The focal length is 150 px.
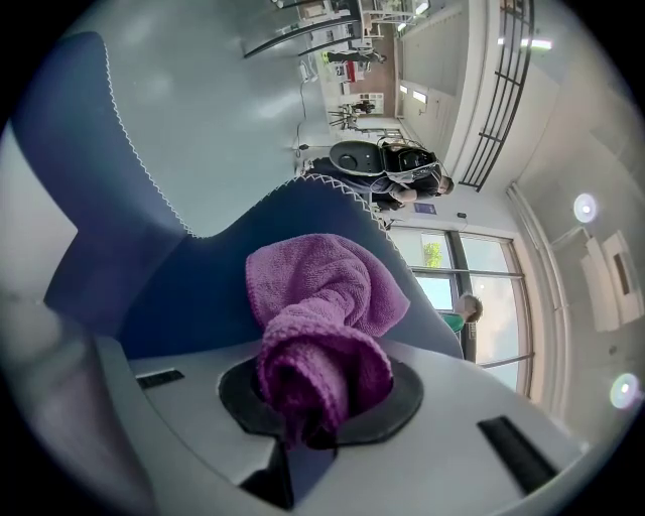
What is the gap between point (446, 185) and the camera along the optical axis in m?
1.21

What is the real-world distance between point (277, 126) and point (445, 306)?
3417 millimetres

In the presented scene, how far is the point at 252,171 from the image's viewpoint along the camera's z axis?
0.92m

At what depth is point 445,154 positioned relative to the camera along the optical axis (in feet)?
7.48

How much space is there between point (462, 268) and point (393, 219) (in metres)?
1.69

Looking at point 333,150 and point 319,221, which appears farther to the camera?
point 333,150

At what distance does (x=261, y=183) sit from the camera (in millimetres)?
1036

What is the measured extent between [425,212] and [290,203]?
3401mm

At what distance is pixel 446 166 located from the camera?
8.033 feet

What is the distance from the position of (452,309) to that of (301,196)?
10.289 ft

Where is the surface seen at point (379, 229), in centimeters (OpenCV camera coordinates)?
(5.5, -2.6, 14.6)

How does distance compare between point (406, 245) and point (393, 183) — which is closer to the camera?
point (393, 183)

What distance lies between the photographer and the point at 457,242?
2.58 metres

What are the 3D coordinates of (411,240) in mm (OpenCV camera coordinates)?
(1792, -302, 2880)

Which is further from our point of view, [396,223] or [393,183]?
[396,223]

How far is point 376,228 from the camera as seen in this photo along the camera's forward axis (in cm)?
14.6

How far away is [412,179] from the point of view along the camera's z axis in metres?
1.09
